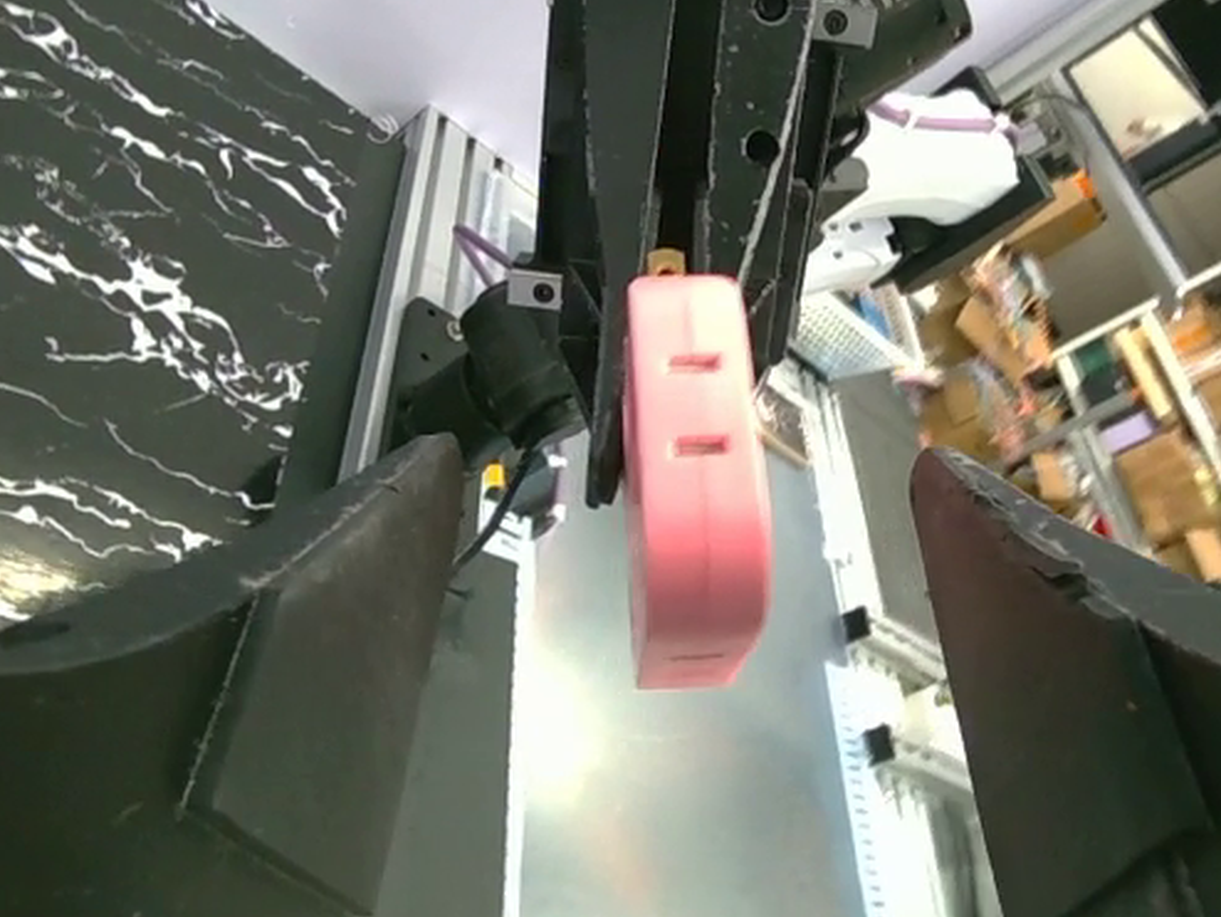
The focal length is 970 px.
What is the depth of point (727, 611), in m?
0.127
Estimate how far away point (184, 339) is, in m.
0.501
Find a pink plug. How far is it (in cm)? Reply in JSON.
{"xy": [698, 485], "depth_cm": 12.7}
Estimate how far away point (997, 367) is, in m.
3.970
